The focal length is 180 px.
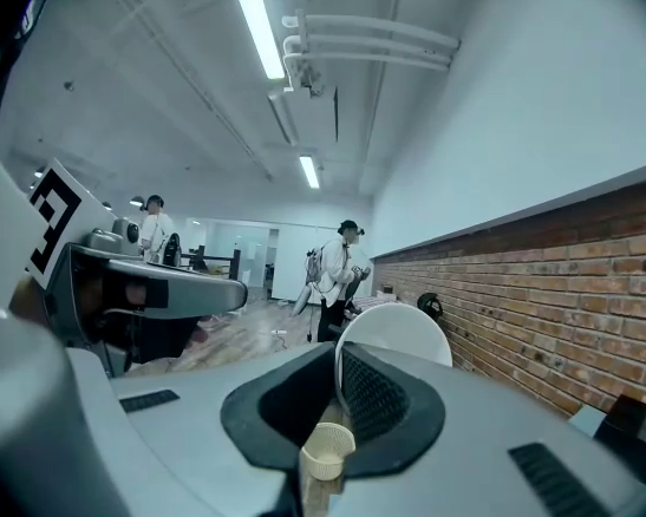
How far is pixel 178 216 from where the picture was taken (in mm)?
4903

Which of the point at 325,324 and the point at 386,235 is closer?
the point at 325,324

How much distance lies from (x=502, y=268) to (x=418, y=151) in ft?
4.81

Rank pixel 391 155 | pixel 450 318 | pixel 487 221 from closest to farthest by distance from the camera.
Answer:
1. pixel 487 221
2. pixel 450 318
3. pixel 391 155

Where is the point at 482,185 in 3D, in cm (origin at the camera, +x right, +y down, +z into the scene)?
(82.2, -38.0, 68.1)

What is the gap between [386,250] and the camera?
105.08 inches

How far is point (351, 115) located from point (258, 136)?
6.114ft

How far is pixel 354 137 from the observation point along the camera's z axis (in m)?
2.54

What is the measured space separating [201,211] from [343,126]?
481.0cm

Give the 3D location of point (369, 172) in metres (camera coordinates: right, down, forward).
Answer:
(0.938, -1.788, 3.407)

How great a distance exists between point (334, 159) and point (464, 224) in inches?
120.42

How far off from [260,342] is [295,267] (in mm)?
2622

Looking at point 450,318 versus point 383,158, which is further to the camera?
point 383,158

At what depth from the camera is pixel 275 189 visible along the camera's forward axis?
481.8 centimetres

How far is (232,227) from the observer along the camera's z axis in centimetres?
509.8

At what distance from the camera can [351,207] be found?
15.183 ft

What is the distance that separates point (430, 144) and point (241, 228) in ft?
16.69

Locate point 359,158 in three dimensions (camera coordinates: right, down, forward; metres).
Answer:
(0.676, -1.913, 3.088)

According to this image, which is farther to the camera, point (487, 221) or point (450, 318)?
point (450, 318)

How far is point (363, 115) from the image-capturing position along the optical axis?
2041mm

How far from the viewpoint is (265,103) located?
2.09 metres

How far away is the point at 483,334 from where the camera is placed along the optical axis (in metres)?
0.72

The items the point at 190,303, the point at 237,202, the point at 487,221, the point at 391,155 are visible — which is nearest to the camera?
the point at 190,303
